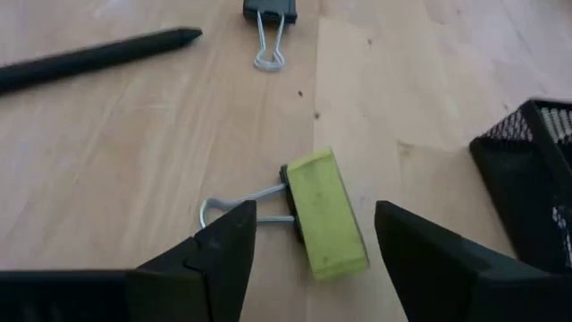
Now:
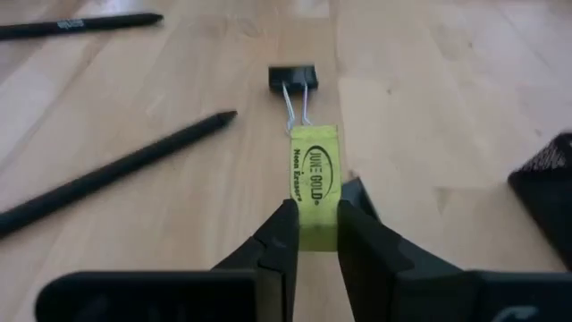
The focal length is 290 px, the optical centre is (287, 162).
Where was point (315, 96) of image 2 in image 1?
[292, 31]
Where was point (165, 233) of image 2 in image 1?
[100, 147]
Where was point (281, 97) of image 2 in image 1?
[254, 26]
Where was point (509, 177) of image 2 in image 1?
[471, 142]
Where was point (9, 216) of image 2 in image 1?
out of view
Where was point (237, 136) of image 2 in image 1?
[198, 58]
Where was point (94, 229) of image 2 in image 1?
[11, 132]
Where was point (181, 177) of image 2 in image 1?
[128, 92]
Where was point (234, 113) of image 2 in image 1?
[198, 32]
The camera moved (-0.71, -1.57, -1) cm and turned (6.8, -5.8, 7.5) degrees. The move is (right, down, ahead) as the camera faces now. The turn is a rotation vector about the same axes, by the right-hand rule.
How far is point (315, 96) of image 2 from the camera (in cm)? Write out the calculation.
In image 1: (292, 31)
Lens distortion: small
With the camera's turn undone = (292, 31) rotated by (-6.8, 5.8, -7.5) degrees = (306, 69)
Shift in y = 69 − 96 = -27 px
Pixels from centre = 69 − 162 = -93 px
Depth = (focal length × move down − pixels from centre × move ahead) / shift = (290 × (-1.57) − (-93) × (-1)) / (-27) = (-455.3 − 93) / (-27) = -548.3 / (-27) = 20.3 cm
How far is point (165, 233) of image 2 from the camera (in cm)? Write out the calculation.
In image 1: (100, 147)
Lens distortion: small
With the camera's turn undone = (100, 147) rotated by (-6.8, 5.8, -7.5) degrees = (140, 203)
Shift in y = 203 − 233 = -30 px
Pixels from centre = 203 − 162 = 41 px
Depth = (focal length × move down − pixels from centre × move ahead) / shift = (290 × (-1.57) − 41 × (-1)) / (-30) = (-455.3 − (-41)) / (-30) = -414.3 / (-30) = 13.8 cm
